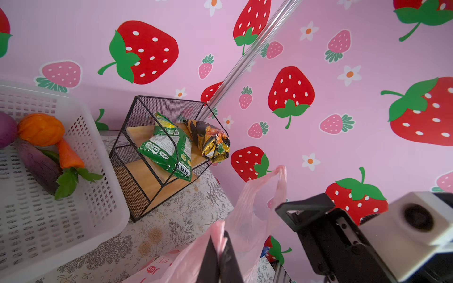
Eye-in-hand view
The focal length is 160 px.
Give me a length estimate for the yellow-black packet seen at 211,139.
14.1 centimeters.
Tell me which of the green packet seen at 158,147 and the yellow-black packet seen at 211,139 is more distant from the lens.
The yellow-black packet.
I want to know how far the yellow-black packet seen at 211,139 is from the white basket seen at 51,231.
36.3 centimeters.
